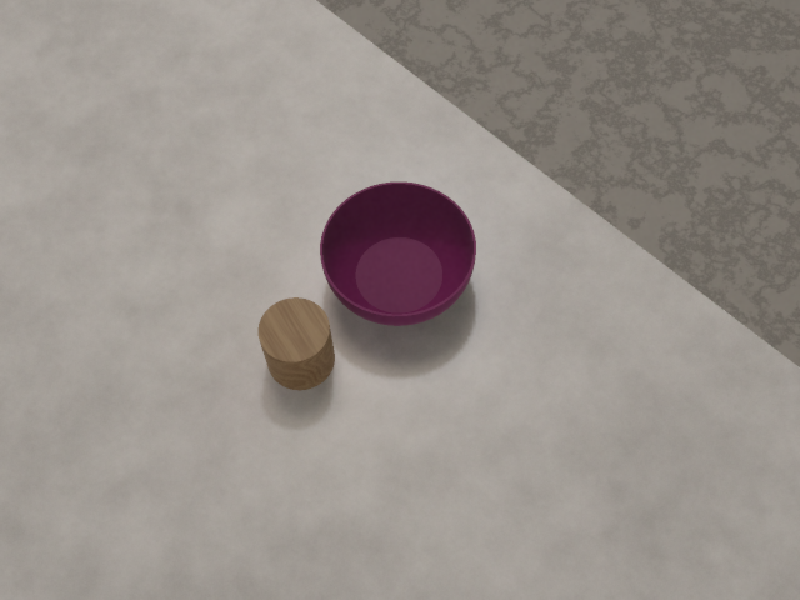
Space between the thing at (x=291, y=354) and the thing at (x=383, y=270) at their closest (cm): 2
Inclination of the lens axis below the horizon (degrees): 62
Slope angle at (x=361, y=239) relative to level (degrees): 40
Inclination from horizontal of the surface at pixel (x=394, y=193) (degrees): 83
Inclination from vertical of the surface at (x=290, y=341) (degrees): 90
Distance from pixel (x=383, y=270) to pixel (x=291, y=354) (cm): 12
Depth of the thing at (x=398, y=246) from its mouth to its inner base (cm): 4
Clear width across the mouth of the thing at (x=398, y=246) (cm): 11
